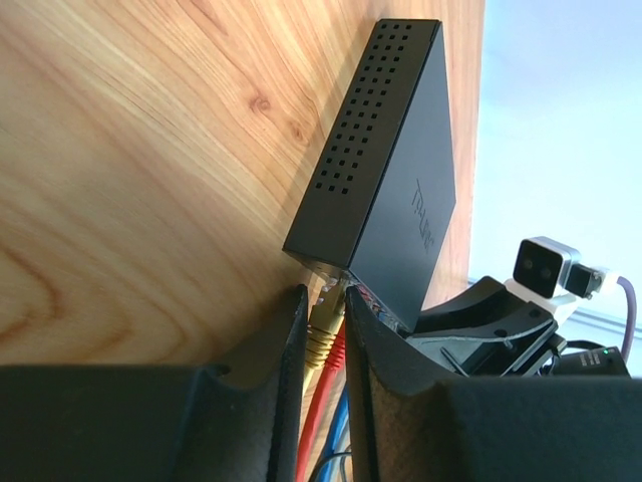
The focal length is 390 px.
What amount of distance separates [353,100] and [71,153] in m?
0.10

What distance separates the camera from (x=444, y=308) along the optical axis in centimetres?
30.4

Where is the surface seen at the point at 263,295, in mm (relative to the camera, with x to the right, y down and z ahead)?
(-21, 17, 129)

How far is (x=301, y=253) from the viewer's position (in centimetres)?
13.1

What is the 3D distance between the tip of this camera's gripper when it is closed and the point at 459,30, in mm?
231

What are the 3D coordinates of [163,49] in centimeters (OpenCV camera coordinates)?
(-3.2, -3.7, 7.4)

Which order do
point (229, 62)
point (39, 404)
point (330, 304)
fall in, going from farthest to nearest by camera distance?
point (330, 304)
point (229, 62)
point (39, 404)

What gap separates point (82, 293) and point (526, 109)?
1.517ft

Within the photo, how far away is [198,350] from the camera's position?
0.349 feet

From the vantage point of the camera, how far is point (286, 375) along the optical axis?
0.07 meters

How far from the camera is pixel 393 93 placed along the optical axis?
0.14 meters

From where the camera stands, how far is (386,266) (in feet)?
0.53

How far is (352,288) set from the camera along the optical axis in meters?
0.14

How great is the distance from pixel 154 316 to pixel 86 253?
0.079 feet

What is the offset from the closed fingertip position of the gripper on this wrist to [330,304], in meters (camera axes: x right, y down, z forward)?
(0.002, 0.003, 0.000)

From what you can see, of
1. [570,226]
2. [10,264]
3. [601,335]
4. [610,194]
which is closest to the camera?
[10,264]

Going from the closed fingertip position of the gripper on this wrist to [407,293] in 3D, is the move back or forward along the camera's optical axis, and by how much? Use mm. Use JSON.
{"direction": "forward", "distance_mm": 61}

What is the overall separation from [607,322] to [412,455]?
3.414 feet

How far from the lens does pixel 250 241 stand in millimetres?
115

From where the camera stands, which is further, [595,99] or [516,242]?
[516,242]

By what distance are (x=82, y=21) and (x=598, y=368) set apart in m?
0.38

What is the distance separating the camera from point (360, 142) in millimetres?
137

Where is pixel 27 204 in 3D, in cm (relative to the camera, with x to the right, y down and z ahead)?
(-4.7, -0.6, 6.0)

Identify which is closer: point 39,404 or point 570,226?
point 39,404

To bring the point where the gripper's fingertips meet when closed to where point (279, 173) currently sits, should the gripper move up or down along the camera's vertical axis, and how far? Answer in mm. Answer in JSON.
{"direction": "up", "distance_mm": 42}

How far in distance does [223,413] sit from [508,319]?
0.951 feet

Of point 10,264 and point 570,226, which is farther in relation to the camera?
point 570,226
